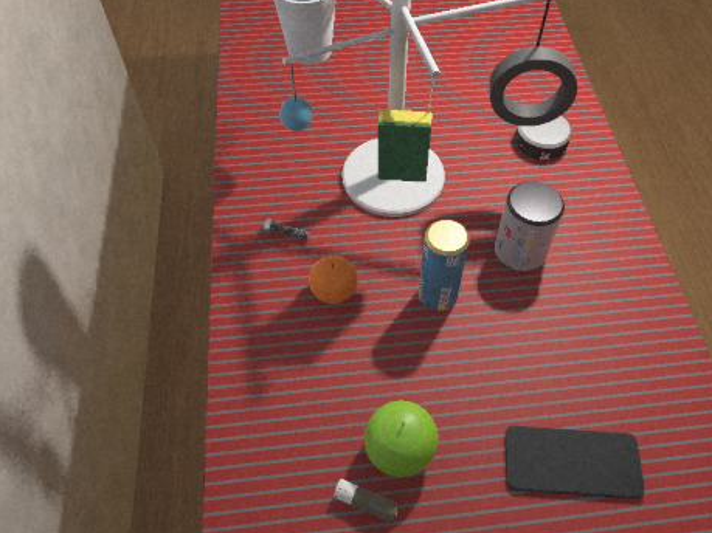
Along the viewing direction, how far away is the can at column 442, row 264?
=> Roughly 77.6 cm
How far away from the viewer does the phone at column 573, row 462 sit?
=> Roughly 74.3 cm
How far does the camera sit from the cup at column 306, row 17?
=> Roughly 78.4 cm
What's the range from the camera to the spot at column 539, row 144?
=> Roughly 99.3 cm
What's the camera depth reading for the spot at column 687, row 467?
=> Roughly 74.4 cm
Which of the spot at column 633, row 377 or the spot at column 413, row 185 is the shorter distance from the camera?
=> The spot at column 633, row 377
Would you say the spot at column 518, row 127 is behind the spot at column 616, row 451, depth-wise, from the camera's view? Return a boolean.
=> True
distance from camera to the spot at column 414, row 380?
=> Roughly 81.4 cm
